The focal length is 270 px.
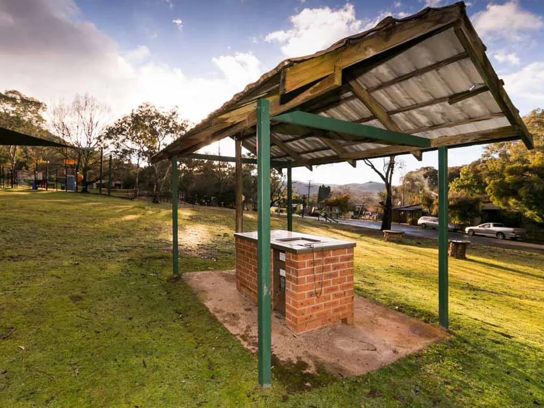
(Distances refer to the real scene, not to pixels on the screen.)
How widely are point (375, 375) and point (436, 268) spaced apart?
6.84 meters

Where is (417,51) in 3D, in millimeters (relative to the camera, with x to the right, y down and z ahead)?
(1360, -1454, 2627)

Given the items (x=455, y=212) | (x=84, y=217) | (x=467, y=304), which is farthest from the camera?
(x=455, y=212)

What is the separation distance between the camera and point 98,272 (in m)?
5.18

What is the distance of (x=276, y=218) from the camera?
2071 cm

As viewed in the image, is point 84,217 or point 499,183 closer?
point 84,217

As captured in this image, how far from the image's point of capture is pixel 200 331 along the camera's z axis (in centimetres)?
336

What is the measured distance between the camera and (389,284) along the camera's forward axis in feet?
20.0

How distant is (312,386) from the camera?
8.16 ft

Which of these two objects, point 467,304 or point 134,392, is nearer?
point 134,392

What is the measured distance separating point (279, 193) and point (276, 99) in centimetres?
3132

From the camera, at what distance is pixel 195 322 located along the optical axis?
11.8 feet

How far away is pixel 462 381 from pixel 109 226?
10.9 m

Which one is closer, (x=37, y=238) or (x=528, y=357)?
(x=528, y=357)

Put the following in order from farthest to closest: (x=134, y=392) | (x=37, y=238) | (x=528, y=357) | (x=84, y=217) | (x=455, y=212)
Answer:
(x=455, y=212) → (x=84, y=217) → (x=37, y=238) → (x=528, y=357) → (x=134, y=392)

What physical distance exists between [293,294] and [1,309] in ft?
13.0

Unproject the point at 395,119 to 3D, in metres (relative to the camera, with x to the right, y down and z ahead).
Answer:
(1.74, -1.21, 3.95)

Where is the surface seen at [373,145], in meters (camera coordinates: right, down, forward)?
(1.77, -1.03, 4.86)

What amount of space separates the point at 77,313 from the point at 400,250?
1191 centimetres

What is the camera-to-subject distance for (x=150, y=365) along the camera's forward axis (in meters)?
2.60

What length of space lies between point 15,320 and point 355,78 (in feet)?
17.2

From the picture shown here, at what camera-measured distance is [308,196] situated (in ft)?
129

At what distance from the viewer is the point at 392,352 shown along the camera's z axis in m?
3.13
